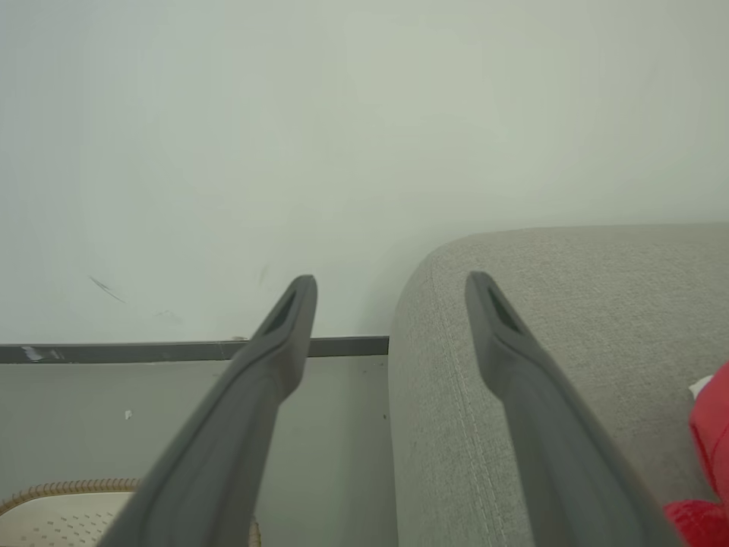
Is the spot at pixel (x=141, y=439) nearer to the point the photo was taken from than the black skirting at (x=112, y=352)? Write 1 for yes and 0 for no.
1
Taking depth into account, what's the distance between the spot at pixel (x=141, y=439) and the black skirting at (x=112, y=352)? Spell it out.
Nineteen centimetres.
What's the straight distance from the spot at pixel (x=279, y=113) over to the spot at pixel (x=98, y=330)? Spell it out.
Fifty centimetres.
From where the camera is, is the spot at pixel (x=98, y=330) the more distant one compared to the spot at pixel (x=9, y=56)? Write 1 for yes and 0 for no.
1
Compute the depth of the spot at pixel (x=503, y=246) in camera coordinates. Spell it out.
Thirty-five centimetres.
Which of the two, the spot at pixel (x=272, y=71) or the spot at pixel (x=21, y=280), is further from the camera?
The spot at pixel (x=21, y=280).
